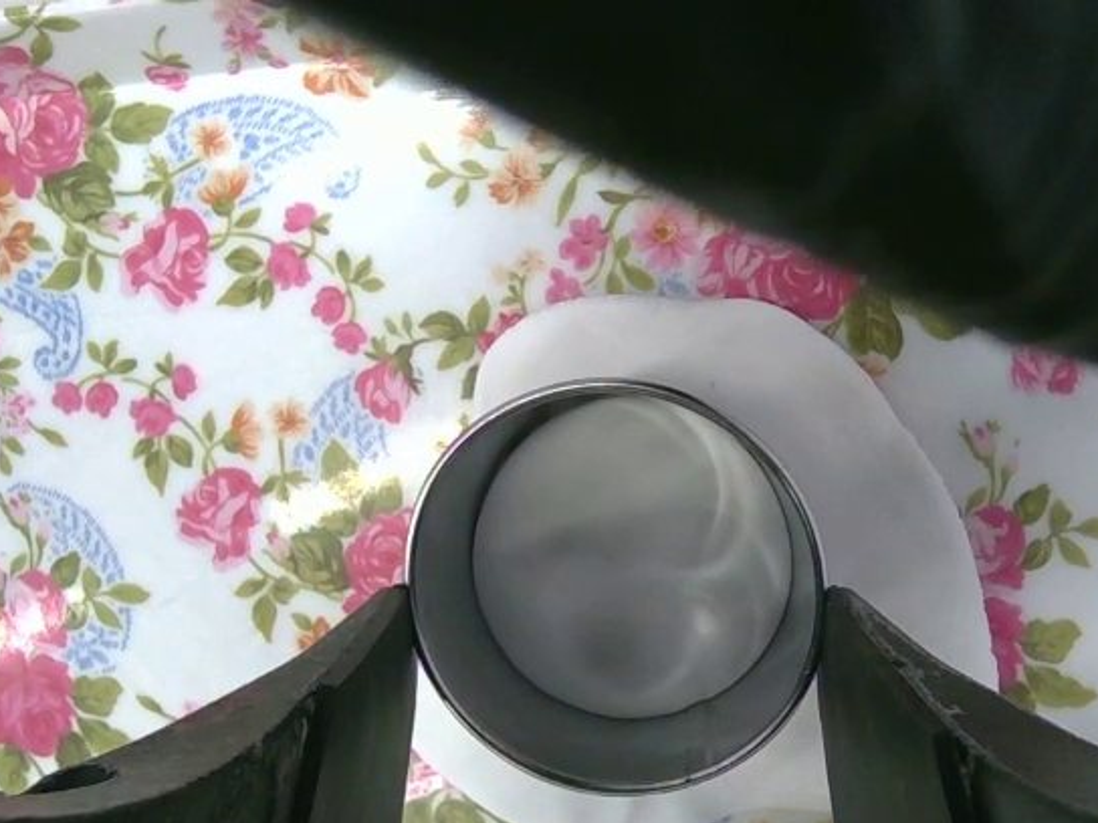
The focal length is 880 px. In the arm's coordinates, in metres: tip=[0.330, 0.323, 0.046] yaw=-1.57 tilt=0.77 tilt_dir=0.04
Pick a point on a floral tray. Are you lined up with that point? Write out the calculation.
Floral tray: at (182, 243)
Where the gripper would land if it went straight down: (634, 582)
Gap right in the image ≈ -0.094 m
Gap up in the image ≈ 0.068 m
Image right, in the arm's axes = (cos(yaw), sin(yaw)) = (cos(-1.57), sin(-1.57)) = (0.001, -1.000)
Image up, in the arm's axes = (-sin(yaw), cos(yaw)) = (1.000, 0.001)
Move = gap right × image right + gap up × image up = -0.094 × (0.001, -1.000) + 0.068 × (1.000, 0.001) = (0.068, 0.094) m
Goal = tip + move = (0.330, 0.323) + (0.068, 0.094) = (0.398, 0.417) m
Distance to move = √(0.068² + 0.094²) = 0.116 m
Lined up (within 0.02 m)? 0.116 ≥ 0.02, so no
